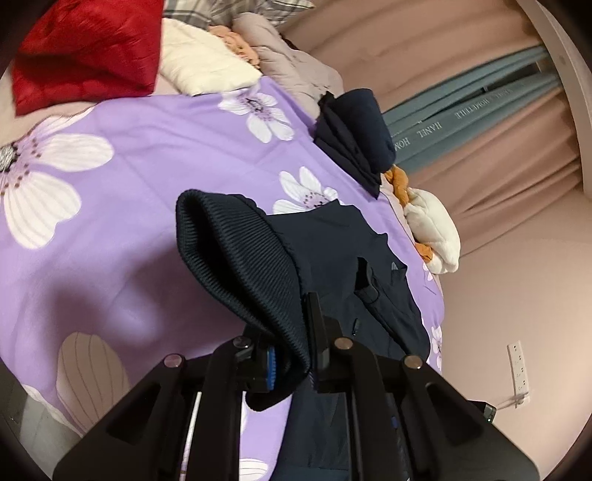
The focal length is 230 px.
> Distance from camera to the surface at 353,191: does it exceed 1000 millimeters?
No
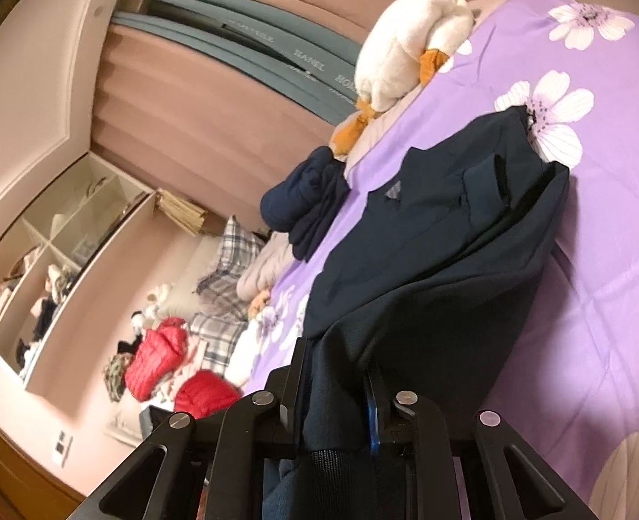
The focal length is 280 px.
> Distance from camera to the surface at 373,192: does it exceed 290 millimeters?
Yes
